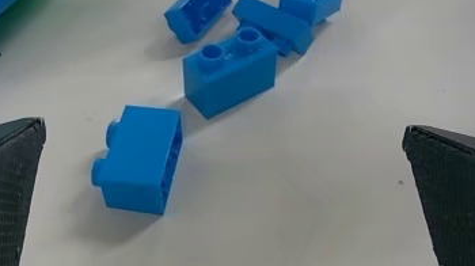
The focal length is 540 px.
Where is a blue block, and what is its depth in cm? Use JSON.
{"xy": [135, 175], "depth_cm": 16.7}
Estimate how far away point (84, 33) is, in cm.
24.2
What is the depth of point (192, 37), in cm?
23.1
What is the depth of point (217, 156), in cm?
18.7
